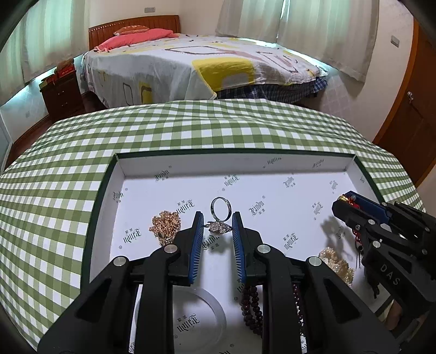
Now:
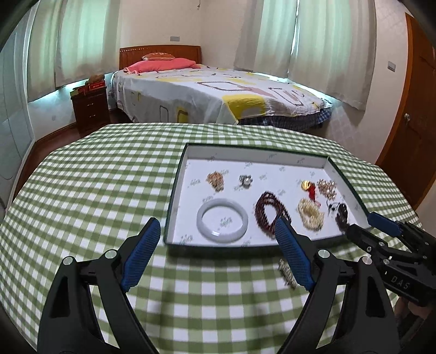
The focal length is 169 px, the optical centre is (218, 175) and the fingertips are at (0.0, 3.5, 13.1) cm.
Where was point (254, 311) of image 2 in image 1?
out of view
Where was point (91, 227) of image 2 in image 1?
out of view
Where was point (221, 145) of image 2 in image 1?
[179, 152]
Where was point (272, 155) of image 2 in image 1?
[273, 159]
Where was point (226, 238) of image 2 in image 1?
out of view
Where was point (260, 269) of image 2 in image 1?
out of view
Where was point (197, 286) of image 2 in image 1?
out of view
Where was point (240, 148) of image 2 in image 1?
[216, 153]
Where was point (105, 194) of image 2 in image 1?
[22, 246]
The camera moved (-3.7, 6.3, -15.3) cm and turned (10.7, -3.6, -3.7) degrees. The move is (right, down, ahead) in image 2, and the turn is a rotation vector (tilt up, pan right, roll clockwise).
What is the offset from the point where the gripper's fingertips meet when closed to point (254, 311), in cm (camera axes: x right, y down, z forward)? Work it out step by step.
In image 1: out of view, so can't triangulate
Depth by eye ≈ 13.1 cm
Right of the camera ≈ 3.8 cm
Down from the camera ≈ 14.2 cm
From the fingertips = (right, down, depth) - fingertips = (3.8, 14.2, 13.1) - (0.0, 3.5, 13.1) = (3.8, 10.7, 0.0) cm
Would closing now pinch that exact spot? no
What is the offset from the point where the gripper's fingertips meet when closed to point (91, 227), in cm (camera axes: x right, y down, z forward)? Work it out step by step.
In image 1: out of view, so can't triangulate
Depth by eye ≈ 18.2 cm
Right of the camera ≈ -18.3 cm
Down from the camera ≈ 7.5 cm
From the fingertips = (right, down, depth) - fingertips = (-18.3, 7.5, 18.2) - (0.0, 3.5, 13.1) = (-18.3, 4.0, 5.1) cm
Would closing now pinch that exact spot? no
